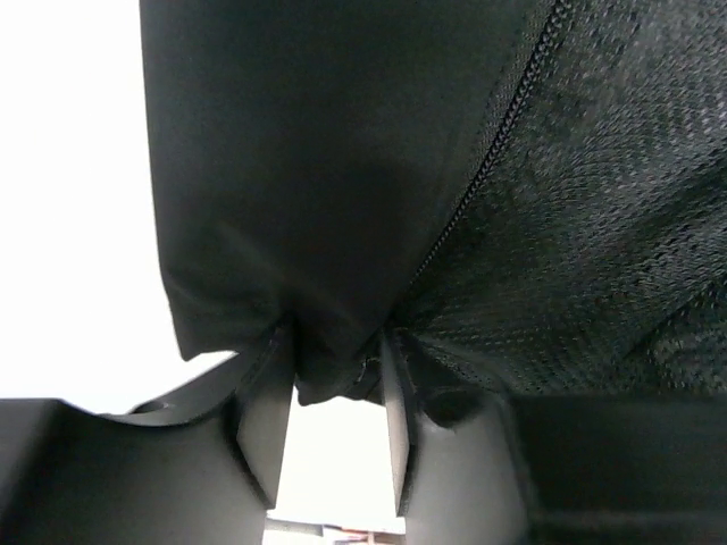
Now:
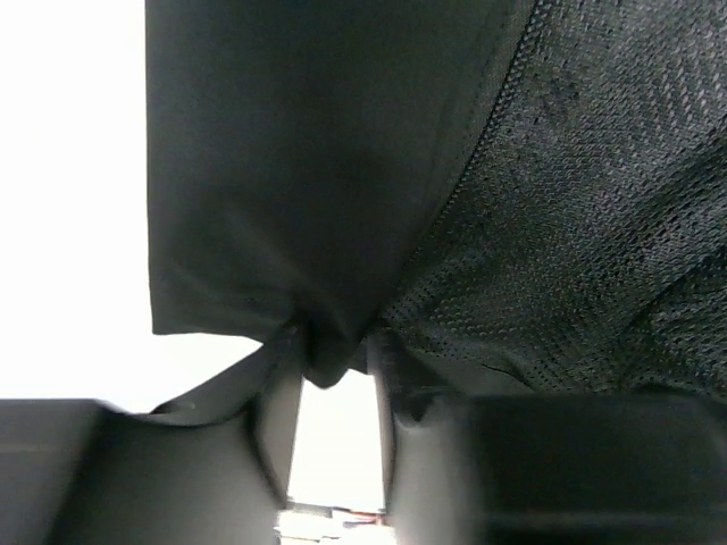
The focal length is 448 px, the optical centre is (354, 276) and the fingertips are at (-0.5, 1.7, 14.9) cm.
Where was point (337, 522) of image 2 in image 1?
[328, 541]
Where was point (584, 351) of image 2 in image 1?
[579, 376]
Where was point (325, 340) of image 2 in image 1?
[312, 353]
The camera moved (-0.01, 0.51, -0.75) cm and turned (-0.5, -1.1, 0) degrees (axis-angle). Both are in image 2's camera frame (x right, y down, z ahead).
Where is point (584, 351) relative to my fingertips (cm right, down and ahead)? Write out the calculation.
Match in image 1: (579, 376)
Lens distortion: small
Without the rotation = (579, 376) rotated by (0.5, 1.1, 0) degrees = (589, 373)
Parallax in y = 373 - 351 = 22 px
Pixels from centre = 373 - 276 = 97 px
Depth = (focal length * move down - pixels from centre * move ahead) / parallax = (448 * 0.51 - 97 * (-0.75)) / 22 = (228.48 - (-72.75)) / 22 = 301.23 / 22 = 13.7 cm
Right of the camera = (x - centre x) * depth / focal length = (584 - 354) * 13.7 / 448 = 7.0 cm
Down from the camera = (y - centre y) * depth / focal length = (351 - 276) * 13.7 / 448 = 2.3 cm
Offset = (right, down, depth) - fingertips = (7.0, 2.3, 13.7) - (-0.5, 1.7, 14.9) = (7.5, 0.6, -1.2) cm
Would the fingertips close on that exact spot? no
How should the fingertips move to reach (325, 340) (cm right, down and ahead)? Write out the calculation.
Match in image 1: (312, 353)
Lens distortion: small
Without the rotation = (312, 353) rotated by (0.5, 1.1, 0) degrees = (321, 349)
Parallax in y = 349 - 340 = 9 px, too small to triangulate
Depth ~ 14.5 cm
Right of the camera = (x - centre x) * depth / focal length = (325 - 354) * 14.5 / 448 = -0.9 cm
Down from the camera = (y - centre y) * depth / focal length = (340 - 276) * 14.5 / 448 = 2.1 cm
Offset = (right, down, depth) - fingertips = (-0.9, 2.1, 14.5) - (-0.5, 1.7, 14.9) = (-0.4, 0.4, -0.4) cm
Would the fingertips close on that exact spot? yes
